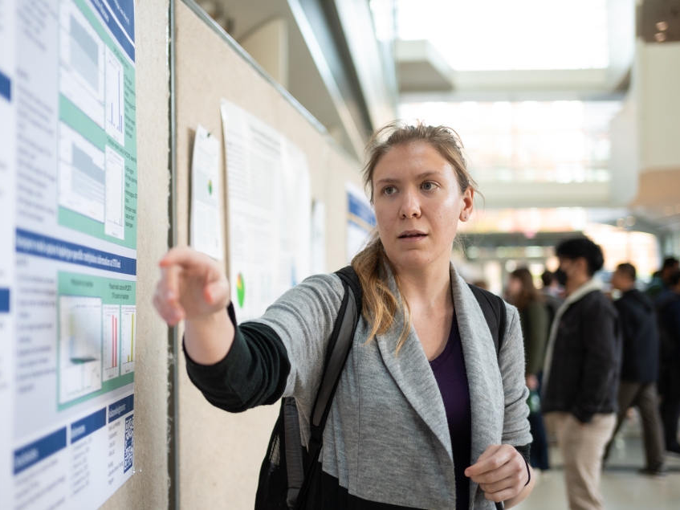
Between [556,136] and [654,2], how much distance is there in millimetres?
10786

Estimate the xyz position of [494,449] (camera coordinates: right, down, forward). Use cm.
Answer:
(31, 40, 128)

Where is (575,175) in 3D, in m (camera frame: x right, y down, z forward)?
(5.70, -1.94, 15.35)

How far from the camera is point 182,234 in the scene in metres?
1.55

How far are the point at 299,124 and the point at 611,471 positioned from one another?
4762 mm

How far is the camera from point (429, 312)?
1498 millimetres

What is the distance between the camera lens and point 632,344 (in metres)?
5.23

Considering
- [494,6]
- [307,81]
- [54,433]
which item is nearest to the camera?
[54,433]

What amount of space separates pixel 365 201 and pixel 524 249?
14.5 meters

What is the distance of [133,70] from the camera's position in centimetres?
120

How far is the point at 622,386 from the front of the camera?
5.39 metres

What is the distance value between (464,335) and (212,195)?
81 cm

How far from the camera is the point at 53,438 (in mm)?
833

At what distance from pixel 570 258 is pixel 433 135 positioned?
265 centimetres

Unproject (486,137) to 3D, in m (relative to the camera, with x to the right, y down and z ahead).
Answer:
(3.78, -3.05, 16.25)

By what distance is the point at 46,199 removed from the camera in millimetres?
805

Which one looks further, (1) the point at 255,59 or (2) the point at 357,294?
(1) the point at 255,59

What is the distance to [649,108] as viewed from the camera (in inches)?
326

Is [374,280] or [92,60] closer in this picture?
[92,60]

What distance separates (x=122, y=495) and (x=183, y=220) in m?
0.69

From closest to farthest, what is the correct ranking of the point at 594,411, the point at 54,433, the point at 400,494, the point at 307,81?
the point at 54,433 < the point at 400,494 < the point at 594,411 < the point at 307,81

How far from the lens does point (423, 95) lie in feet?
48.8

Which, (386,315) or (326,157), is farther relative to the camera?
(326,157)
